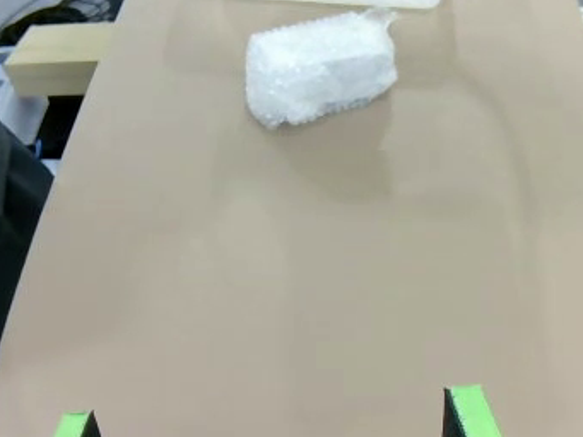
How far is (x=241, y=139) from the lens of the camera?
637 millimetres

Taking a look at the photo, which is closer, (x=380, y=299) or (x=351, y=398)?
(x=351, y=398)

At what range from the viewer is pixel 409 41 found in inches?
27.65

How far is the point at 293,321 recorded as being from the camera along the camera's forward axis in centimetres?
53.6

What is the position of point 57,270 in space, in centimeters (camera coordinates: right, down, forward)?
(-22.4, 4.9, 56.7)

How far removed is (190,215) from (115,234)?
76mm

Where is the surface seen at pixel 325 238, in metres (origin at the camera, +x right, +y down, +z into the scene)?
(0.032, 0.018, 0.577)

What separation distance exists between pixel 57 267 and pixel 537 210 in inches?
18.63

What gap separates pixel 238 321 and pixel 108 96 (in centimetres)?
31.2

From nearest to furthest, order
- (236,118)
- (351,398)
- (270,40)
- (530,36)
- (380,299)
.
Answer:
(351,398) < (380,299) < (270,40) < (236,118) < (530,36)

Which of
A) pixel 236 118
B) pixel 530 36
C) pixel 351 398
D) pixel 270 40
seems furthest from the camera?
pixel 530 36

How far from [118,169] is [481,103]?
395 millimetres

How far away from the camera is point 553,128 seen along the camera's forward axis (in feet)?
2.09

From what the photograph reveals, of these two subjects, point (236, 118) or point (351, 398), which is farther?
point (236, 118)

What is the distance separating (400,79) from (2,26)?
1.96 metres

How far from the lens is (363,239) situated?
575mm

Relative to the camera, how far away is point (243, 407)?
499 mm

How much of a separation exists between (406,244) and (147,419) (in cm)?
28.0

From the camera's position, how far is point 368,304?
1.779 ft

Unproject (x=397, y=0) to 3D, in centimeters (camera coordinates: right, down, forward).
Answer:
(12.9, -26.4, 71.6)

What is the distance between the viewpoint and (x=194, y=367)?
518 millimetres

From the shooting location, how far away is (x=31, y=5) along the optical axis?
2.15 m
